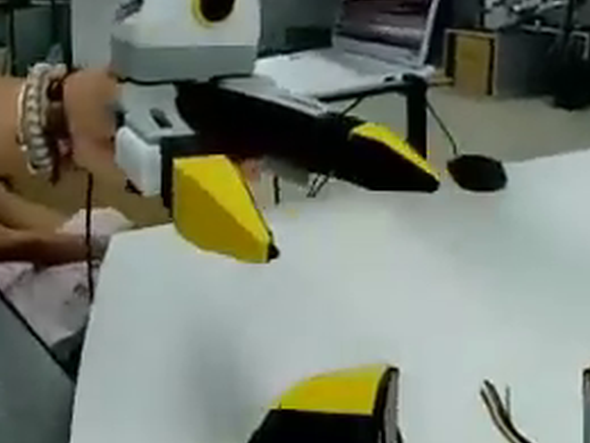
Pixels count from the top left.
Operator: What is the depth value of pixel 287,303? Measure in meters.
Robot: Approximately 0.416 m
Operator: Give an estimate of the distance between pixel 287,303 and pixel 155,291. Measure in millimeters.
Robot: Approximately 136 mm
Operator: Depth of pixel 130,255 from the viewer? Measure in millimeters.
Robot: Approximately 526 mm
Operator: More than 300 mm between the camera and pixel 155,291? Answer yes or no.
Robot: Yes
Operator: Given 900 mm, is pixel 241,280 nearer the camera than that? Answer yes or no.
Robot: Yes
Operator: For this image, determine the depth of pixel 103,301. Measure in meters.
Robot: Approximately 0.445 m
